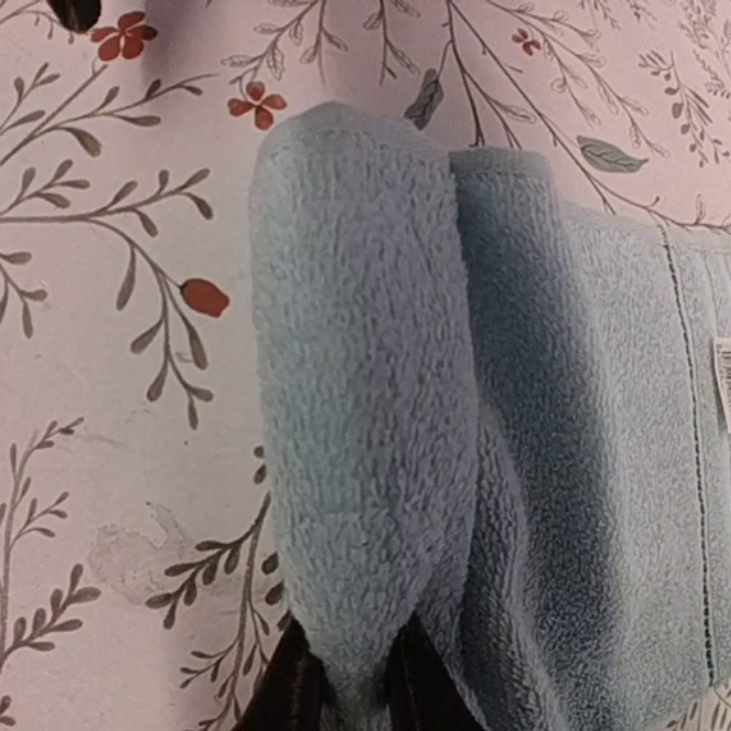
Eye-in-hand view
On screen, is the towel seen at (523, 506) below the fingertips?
no
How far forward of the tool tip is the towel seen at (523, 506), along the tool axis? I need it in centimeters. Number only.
2.0
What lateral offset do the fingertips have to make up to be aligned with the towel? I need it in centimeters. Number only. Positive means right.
3.7
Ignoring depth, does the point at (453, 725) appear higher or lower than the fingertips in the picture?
lower
